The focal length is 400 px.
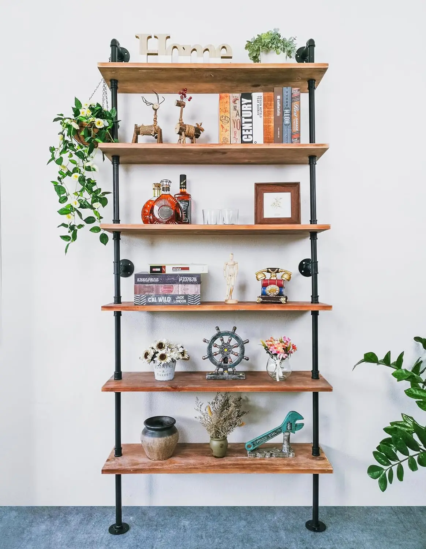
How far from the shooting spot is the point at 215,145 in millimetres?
1659

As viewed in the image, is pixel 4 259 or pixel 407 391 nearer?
pixel 407 391

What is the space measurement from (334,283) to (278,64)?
3.34ft

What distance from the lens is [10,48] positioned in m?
1.93

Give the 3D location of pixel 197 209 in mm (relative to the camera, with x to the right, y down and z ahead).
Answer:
(-74, -317, 1949)

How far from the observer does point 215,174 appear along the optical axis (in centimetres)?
195

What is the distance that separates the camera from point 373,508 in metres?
1.95

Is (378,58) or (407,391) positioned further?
(378,58)

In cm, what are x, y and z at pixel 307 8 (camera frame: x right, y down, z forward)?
(45, -128, 193)

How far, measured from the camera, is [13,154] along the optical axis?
76.4 inches

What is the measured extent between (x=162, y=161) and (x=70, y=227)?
53 cm

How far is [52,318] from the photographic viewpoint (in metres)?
1.96

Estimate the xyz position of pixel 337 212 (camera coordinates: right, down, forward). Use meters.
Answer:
(0.61, -0.30, 1.95)

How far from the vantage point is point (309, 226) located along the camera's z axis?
5.48 feet

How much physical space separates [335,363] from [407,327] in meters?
0.40

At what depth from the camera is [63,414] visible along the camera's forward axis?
1.96 metres

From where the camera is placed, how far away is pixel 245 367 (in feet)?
6.40

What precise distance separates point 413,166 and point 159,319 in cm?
145

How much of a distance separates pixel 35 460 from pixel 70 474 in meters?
0.18

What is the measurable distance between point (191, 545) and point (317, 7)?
251cm
